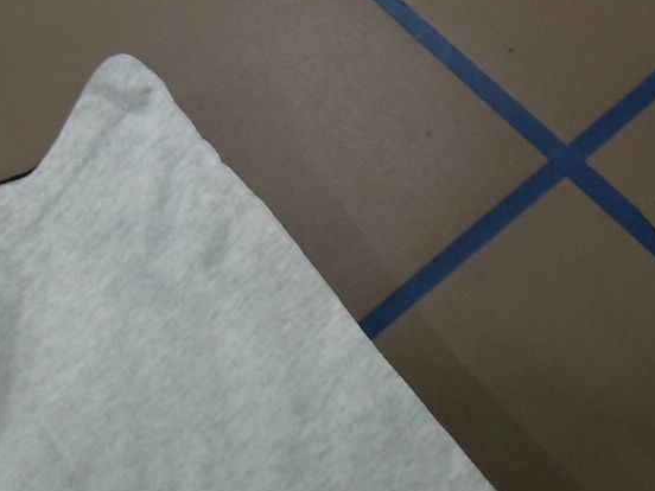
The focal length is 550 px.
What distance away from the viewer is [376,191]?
254mm

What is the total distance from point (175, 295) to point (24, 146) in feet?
0.449

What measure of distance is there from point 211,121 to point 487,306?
16.6cm

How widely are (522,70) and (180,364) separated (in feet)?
0.677

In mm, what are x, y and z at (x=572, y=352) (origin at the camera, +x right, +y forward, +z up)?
(98, 216, -43)

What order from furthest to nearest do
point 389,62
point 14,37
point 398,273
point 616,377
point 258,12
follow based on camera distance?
1. point 14,37
2. point 258,12
3. point 389,62
4. point 398,273
5. point 616,377

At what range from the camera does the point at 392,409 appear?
0.222m

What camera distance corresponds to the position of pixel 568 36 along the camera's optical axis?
25.1 centimetres

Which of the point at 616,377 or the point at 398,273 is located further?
the point at 398,273

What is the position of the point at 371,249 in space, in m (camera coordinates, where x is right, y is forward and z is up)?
(0.020, 0.247, -0.002)

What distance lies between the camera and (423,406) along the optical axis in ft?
0.721

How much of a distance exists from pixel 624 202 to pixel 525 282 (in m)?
0.053

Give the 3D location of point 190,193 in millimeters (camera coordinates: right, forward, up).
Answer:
(-68, 273, 25)

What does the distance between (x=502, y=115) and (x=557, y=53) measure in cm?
3.8

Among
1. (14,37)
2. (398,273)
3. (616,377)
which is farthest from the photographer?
(14,37)

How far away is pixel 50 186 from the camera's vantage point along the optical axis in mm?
296

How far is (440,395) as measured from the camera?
224 mm

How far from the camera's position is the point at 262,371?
0.786 ft

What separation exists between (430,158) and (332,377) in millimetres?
108

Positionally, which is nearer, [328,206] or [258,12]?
[328,206]

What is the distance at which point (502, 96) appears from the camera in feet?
0.823

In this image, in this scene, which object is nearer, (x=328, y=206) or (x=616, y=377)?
(x=616, y=377)

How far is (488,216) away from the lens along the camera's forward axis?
0.238 meters
